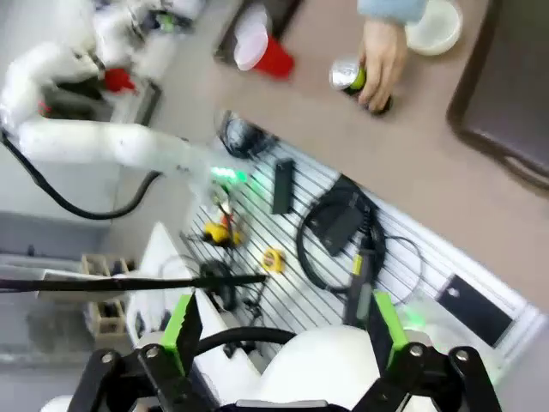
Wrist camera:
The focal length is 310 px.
I want the one farther from the camera, point (153, 142) or the can near (347, 78).
Point (153, 142)

Tell me the distance from the camera to point (500, 133). (Unit: inches)
13.3 inches

Estimate the distance between the camera and point (137, 93). (Unit: inches)
154.5 inches

Which one's further back, point (351, 137) or point (511, 85)?
Point (351, 137)

Report the depth value at point (99, 172). (Unit: inches)
163.0 inches

the depth at point (423, 190) (inches)?
16.6 inches

